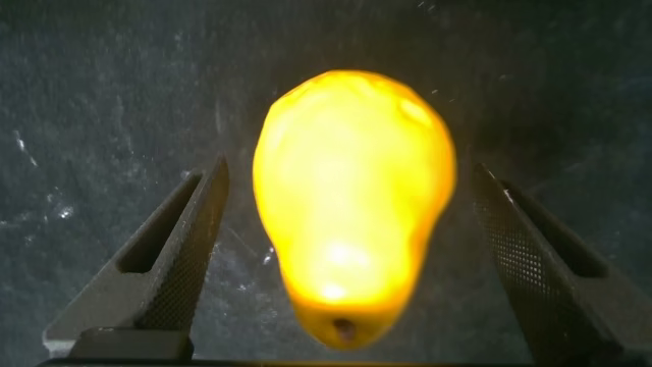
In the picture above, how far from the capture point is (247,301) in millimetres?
175

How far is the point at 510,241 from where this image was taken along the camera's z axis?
0.325ft

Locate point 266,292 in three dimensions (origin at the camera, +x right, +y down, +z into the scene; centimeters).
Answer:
(-3.0, 5.4, 17.2)

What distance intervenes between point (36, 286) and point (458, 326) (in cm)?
23.4

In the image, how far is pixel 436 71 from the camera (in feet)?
0.40

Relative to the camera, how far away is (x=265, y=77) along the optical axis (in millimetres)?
128

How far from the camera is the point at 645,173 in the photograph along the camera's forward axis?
13.1 cm

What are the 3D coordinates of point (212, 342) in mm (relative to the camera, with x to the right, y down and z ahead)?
(-64, 90, 190)

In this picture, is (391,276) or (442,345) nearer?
(391,276)

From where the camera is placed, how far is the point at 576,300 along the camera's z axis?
73 millimetres

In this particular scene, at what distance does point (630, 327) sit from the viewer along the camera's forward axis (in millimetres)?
67

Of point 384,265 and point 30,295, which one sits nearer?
point 384,265

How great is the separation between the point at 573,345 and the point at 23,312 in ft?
0.87

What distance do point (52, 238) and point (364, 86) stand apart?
17.9 cm

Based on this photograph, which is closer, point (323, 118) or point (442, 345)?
point (323, 118)

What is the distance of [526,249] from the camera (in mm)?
91

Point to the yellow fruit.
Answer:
(350, 204)

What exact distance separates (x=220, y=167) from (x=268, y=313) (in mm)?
97
